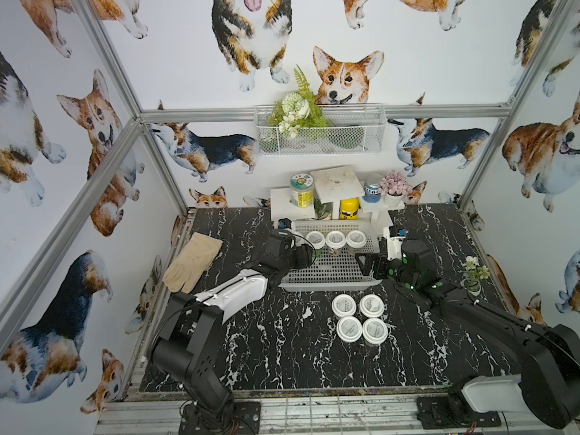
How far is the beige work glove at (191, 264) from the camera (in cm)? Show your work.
Edges: (170, 292), (212, 237)
True size ≈ 24.7 cm
Size in pixels = √((212 - 170)² + (292 - 237)²) = 69 px
Focal length ≈ 290 px
Depth = focal length · true size / size in pixels = 290 · 24.7 / 69 = 103.8 cm
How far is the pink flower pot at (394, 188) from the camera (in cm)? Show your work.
Edges: (384, 198), (405, 177)
True size ≈ 9.6 cm
Size in pixels = √((405 - 384)² + (198 - 177)²) = 30 px
Depth = focal length · true size / size in pixels = 290 · 9.6 / 30 = 92.8 cm
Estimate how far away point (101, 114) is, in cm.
78.9
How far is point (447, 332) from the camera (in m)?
0.898
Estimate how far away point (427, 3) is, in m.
0.754
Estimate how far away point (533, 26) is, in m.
0.797
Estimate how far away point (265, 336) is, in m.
0.894
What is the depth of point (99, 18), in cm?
74.6
